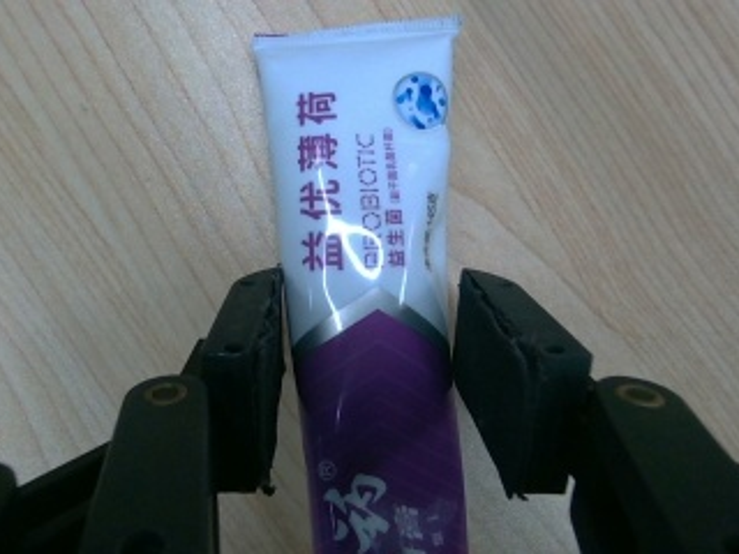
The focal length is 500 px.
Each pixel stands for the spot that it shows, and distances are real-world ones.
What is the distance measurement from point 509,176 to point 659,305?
0.047 meters

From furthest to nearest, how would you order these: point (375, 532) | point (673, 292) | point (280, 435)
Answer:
point (673, 292) → point (280, 435) → point (375, 532)

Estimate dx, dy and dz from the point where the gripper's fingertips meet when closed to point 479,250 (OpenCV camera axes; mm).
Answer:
(26, -13, 8)

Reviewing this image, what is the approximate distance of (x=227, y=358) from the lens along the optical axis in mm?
67

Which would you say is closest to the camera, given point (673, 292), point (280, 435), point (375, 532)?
point (375, 532)

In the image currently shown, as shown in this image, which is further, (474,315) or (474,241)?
(474,241)

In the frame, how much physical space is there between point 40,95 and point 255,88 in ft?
0.167

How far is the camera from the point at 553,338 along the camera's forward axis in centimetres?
7.3

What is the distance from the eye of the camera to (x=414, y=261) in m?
0.086

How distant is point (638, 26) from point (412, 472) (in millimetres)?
121

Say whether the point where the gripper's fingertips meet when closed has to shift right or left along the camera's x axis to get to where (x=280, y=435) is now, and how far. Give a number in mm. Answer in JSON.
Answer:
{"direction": "left", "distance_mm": 18}

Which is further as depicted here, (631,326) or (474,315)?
(631,326)

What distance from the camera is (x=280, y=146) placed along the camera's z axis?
0.088 metres

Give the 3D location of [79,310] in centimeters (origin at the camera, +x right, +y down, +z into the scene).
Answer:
(-6.6, 0.8, 10.9)

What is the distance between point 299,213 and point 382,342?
0.026m

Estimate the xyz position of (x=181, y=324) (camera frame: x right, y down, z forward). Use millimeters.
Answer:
(-43, 11, 111)

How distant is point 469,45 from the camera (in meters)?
0.125

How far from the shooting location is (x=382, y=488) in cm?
8.0

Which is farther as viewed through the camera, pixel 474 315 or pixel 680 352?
pixel 680 352

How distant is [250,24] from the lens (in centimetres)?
11.9

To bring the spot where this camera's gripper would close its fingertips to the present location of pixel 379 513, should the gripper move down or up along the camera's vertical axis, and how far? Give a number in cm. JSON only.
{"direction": "down", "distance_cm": 3.1}

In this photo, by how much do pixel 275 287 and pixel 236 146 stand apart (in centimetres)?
4.5

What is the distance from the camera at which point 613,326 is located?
0.403ft

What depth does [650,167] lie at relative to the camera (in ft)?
0.416

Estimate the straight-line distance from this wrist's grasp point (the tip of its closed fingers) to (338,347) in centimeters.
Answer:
3.0

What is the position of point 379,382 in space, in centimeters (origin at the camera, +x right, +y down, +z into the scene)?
(0.2, 1.7, 8.3)

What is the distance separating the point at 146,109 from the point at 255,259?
44 mm
